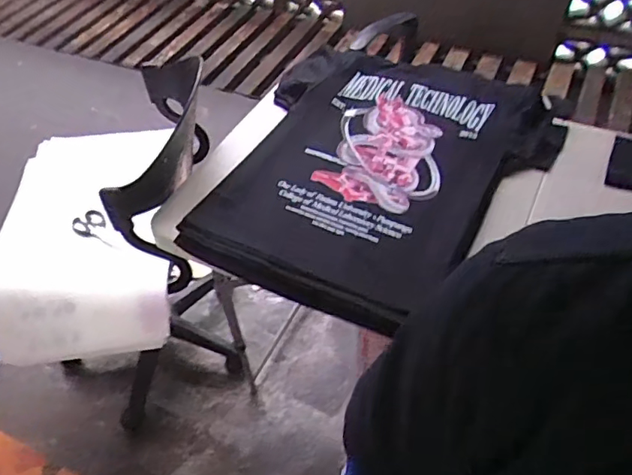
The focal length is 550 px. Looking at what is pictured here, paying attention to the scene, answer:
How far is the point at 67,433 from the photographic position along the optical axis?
158.3 cm

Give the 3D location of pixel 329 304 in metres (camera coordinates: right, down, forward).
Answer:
(0.021, 0.106, 0.867)

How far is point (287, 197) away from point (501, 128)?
0.446 metres

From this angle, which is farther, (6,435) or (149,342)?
(6,435)

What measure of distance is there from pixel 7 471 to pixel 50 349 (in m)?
0.628

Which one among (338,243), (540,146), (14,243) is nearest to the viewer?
(338,243)

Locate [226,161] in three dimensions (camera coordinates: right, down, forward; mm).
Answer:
(-192, -163, 1175)

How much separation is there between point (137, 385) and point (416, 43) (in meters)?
2.083

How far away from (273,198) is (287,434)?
2.551ft

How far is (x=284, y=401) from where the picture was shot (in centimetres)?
160.7

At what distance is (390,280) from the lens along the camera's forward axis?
0.864 metres

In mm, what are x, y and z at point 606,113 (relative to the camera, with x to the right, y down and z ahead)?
(1373, -583, 2589)

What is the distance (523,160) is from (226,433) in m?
1.060

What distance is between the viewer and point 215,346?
165.3 cm

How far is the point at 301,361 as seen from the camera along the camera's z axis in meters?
1.687

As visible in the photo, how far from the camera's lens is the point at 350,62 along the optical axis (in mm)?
1263

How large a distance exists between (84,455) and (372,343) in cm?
99.4

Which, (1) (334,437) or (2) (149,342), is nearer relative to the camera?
(2) (149,342)

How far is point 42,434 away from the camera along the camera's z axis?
159.1cm

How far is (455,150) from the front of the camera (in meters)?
1.058

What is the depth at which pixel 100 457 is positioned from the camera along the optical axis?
1521 mm

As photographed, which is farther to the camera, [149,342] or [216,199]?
[149,342]

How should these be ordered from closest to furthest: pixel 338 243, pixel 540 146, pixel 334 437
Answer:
pixel 338 243 → pixel 540 146 → pixel 334 437
